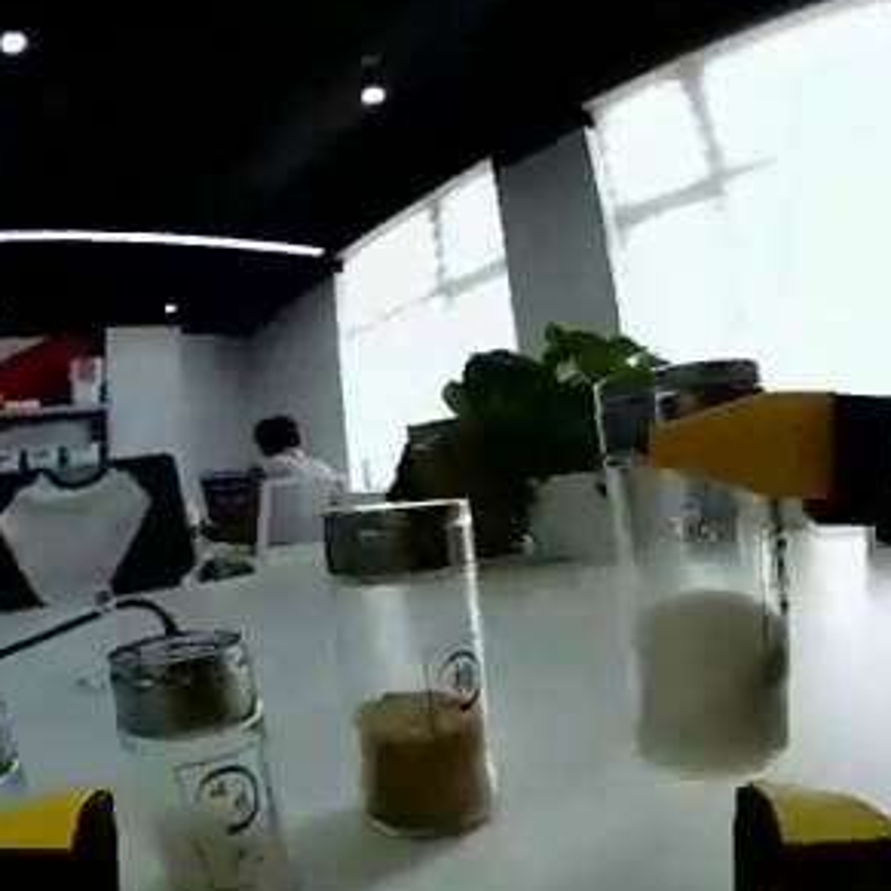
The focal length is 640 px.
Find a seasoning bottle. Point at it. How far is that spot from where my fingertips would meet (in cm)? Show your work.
Where the fingertips would meet: at (418, 762), depth ≈ 12.4 cm
Seasoning bottle: at (399, 555), depth ≈ 21.2 cm
Ahead = object depth − fingertip depth = 21.2 − 12.4 = 8.8 cm
Right of the fingertips ≈ -0.8 cm
Down from the fingertips ≈ -3.7 cm
Distance = √(ahead² + right² + down²) = √(8.8² + (-0.8)² + (-3.7)²) = 9.6 cm
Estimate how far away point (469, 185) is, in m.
3.348
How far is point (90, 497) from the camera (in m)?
1.110
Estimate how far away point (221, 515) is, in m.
3.143
